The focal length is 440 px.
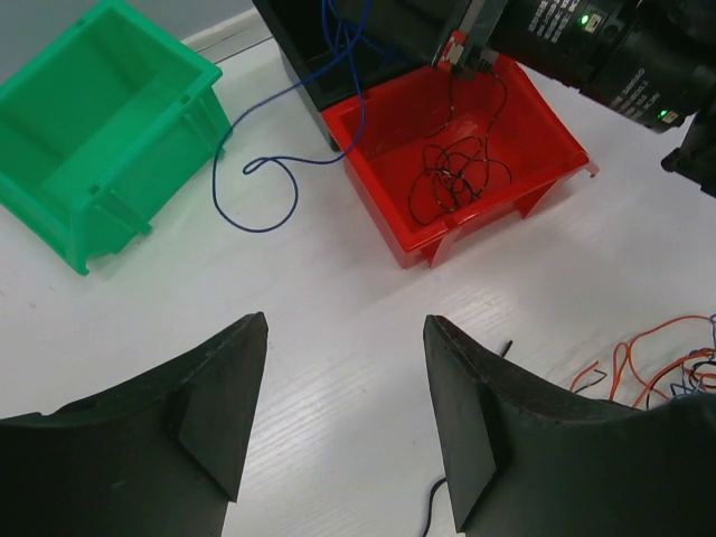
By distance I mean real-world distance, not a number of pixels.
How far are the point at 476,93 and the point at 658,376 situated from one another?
26.2 cm

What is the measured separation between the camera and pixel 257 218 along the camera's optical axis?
1.204 ft

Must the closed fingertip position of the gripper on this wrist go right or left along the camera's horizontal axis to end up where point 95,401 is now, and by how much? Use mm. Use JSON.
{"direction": "left", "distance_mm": 42}

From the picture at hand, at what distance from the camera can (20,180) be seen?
1.144 ft

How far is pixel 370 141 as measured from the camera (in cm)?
35.0

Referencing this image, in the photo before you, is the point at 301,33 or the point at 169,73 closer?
the point at 169,73

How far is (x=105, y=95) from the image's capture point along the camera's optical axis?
0.37 meters

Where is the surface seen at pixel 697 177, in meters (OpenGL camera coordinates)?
(0.176, 0.051, -0.227)

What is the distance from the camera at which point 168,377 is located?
3.56 inches

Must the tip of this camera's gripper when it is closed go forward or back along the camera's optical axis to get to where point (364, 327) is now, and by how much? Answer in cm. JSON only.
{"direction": "forward", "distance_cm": 18.9}

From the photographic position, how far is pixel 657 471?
37 millimetres

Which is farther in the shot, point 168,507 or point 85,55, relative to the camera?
point 85,55

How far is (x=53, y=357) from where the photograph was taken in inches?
13.32

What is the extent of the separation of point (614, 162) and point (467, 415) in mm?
366

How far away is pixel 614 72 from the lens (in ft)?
0.71

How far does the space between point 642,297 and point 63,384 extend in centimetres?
45.4

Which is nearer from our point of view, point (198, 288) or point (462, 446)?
point (462, 446)

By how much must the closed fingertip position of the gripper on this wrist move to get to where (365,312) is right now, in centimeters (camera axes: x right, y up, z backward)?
(0.9, -1.3, -19.3)

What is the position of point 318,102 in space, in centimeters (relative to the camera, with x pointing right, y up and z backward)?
(-3.0, 12.0, -30.4)

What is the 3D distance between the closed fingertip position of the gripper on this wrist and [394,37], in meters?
0.19

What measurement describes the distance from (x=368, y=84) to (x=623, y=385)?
28.8 cm

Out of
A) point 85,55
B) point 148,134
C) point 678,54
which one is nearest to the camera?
point 678,54

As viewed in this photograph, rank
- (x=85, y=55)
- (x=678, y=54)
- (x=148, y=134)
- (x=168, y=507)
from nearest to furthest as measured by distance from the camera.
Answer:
(x=168, y=507), (x=678, y=54), (x=148, y=134), (x=85, y=55)

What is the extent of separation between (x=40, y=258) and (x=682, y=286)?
522mm

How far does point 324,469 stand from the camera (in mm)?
311

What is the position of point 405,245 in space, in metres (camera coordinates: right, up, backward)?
(0.028, 0.018, -0.274)

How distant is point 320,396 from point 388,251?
0.13m
